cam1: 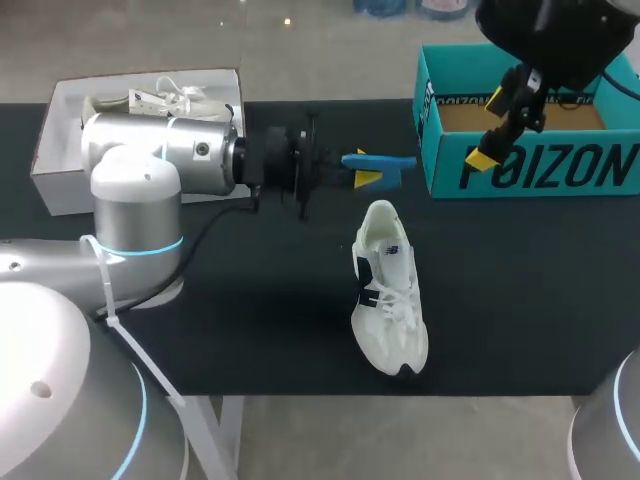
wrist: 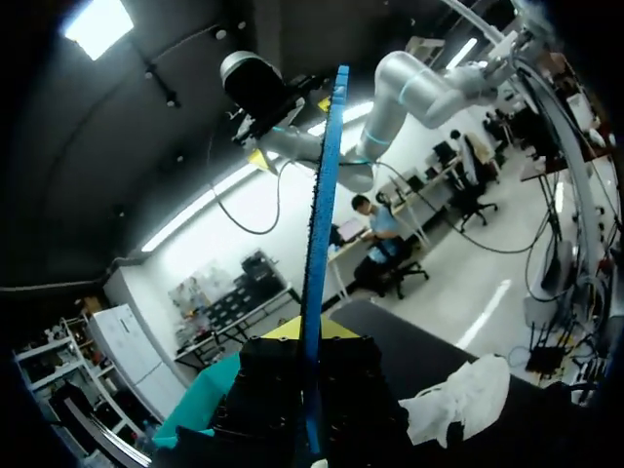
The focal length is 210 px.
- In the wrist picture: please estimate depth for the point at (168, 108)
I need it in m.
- 1.60 meters.
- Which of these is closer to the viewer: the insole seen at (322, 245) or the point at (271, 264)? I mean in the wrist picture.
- The insole seen at (322, 245).
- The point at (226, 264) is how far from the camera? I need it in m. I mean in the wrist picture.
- 3.07 meters.
